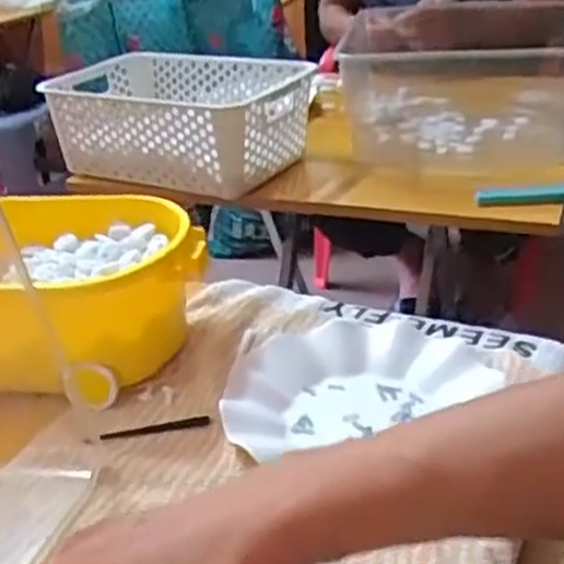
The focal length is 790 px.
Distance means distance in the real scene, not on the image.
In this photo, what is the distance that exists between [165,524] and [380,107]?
97.3 cm

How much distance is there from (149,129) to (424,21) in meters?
0.644

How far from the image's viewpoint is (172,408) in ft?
1.805

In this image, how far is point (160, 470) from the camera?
496 millimetres

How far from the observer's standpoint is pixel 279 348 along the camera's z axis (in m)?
0.580

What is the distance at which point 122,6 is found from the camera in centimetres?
180.4

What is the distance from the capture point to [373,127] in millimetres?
1136

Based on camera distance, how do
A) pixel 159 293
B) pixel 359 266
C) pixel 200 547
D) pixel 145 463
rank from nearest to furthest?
pixel 200 547 → pixel 145 463 → pixel 159 293 → pixel 359 266

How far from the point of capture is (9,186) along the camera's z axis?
7.561 feet

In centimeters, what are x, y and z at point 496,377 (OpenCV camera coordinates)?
(14.7, 6.6, 54.8)

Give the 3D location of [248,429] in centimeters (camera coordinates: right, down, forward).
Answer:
(-2.2, 9.5, 50.5)

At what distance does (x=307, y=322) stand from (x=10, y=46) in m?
1.894

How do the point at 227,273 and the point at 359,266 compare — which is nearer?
the point at 359,266

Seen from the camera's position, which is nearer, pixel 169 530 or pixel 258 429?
pixel 169 530

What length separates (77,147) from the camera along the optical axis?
39.52 inches

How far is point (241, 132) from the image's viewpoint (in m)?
0.878

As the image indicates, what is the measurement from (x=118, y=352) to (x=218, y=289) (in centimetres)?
15.9

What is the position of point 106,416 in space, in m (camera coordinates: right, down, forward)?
(-0.121, 0.093, 0.534)

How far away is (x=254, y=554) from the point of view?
29.9 centimetres

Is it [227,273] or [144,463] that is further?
[227,273]

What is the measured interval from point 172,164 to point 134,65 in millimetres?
239

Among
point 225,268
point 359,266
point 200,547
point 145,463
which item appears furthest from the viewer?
point 225,268

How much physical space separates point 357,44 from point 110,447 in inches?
41.47
